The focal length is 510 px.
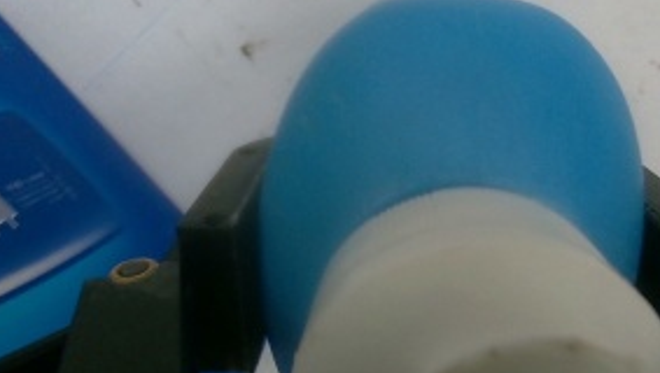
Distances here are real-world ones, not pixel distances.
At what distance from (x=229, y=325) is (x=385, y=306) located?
0.117ft

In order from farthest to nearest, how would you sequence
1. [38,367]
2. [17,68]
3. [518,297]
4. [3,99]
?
[17,68] > [3,99] > [38,367] > [518,297]

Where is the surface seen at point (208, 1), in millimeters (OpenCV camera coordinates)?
(-59, -91, 247)

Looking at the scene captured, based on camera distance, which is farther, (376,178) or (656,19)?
(656,19)

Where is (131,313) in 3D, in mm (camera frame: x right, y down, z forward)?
(-26, 17, 70)

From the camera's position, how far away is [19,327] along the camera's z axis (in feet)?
0.555

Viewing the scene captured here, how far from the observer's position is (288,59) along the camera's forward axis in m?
0.252

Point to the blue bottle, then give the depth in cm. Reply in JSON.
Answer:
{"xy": [448, 110], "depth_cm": 7.7}

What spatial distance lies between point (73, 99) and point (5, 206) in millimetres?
90

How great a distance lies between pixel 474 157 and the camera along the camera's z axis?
7.4 centimetres

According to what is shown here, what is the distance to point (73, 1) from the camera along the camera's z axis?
253 millimetres

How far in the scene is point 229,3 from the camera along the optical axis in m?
0.246

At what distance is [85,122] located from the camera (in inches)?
10.20

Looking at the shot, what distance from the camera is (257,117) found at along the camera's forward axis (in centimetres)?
26.3

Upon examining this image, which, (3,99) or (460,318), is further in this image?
(3,99)

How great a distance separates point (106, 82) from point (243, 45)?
74mm

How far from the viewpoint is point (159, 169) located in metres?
0.276
